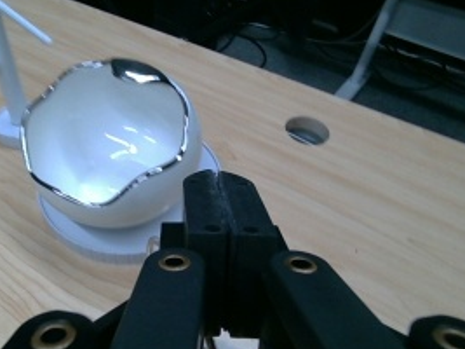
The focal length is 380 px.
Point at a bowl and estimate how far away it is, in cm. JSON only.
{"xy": [112, 142], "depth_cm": 34.1}
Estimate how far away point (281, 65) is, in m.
1.71
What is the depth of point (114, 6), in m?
1.43
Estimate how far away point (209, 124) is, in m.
0.42
